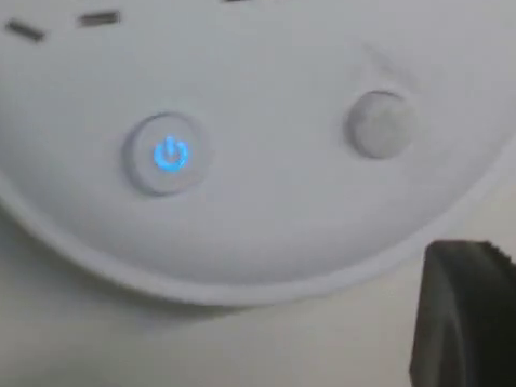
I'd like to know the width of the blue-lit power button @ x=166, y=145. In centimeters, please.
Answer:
Approx. 1.7 centimeters.
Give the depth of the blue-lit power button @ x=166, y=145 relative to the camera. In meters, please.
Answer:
Approx. 0.190 meters.
